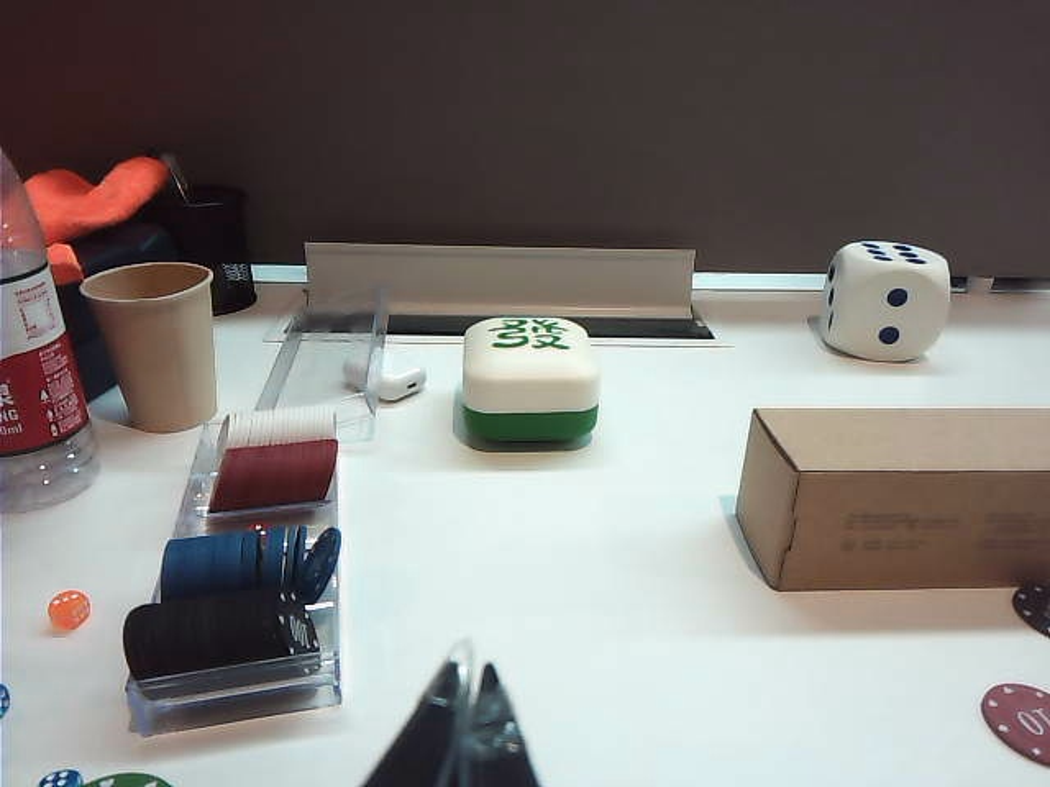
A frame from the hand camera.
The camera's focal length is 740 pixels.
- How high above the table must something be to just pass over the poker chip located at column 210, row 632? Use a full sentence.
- The top of the poker chip located at column 210, row 632 is 39 millimeters above the table.
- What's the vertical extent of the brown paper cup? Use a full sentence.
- In this pose, the height of the brown paper cup is 91 millimeters.
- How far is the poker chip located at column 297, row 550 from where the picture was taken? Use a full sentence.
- The poker chip located at column 297, row 550 has a depth from the camera of 322 millimeters.
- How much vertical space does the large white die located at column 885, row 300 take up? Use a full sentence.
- In this pose, the height of the large white die located at column 885, row 300 is 80 millimeters.
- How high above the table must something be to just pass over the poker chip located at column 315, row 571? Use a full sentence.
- The top of the poker chip located at column 315, row 571 is 38 millimeters above the table.
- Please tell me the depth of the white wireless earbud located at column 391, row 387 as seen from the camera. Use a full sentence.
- In camera coordinates, the white wireless earbud located at column 391, row 387 has a depth of 521 millimeters.
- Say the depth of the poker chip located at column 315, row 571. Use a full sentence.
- The camera sees the poker chip located at column 315, row 571 at a depth of 315 millimeters.
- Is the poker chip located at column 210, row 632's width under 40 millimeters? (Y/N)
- Y
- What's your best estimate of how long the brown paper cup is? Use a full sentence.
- The longest side of the brown paper cup is approximately 110 millimeters.
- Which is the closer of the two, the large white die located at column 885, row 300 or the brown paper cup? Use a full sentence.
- Of the large white die located at column 885, row 300 and the brown paper cup, the lower depth value goes to the brown paper cup.
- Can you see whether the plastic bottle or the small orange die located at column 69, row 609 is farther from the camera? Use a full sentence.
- For the plastic bottle versus the small orange die located at column 69, row 609, the deeper object is the plastic bottle.
